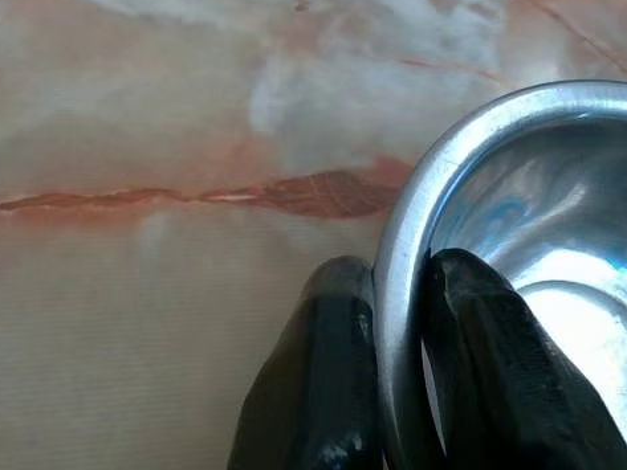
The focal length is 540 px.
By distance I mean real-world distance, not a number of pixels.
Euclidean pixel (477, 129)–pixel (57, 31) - 14.1 centimetres.
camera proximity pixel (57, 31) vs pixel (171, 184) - Pixel (171, 184).
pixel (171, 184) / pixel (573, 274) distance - 11.2 centimetres.
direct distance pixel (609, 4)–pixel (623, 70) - 3.7 centimetres.
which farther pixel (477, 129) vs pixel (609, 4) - Pixel (609, 4).
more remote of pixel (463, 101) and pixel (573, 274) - Pixel (463, 101).
